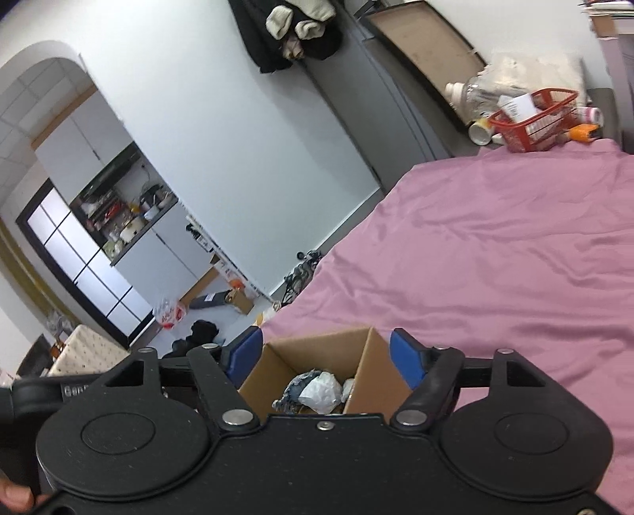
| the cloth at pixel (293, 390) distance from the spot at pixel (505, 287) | 254 mm. |
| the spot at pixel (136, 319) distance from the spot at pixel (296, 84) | 2574 mm. |
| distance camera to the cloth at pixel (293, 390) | 295 mm. |
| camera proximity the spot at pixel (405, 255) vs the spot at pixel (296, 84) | The spot at pixel (405, 255). |
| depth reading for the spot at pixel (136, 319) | 2479 mm. |
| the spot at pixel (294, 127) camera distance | 1368 mm. |
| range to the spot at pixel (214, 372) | 75 mm. |
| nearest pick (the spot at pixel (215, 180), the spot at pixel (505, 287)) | The spot at pixel (505, 287). |
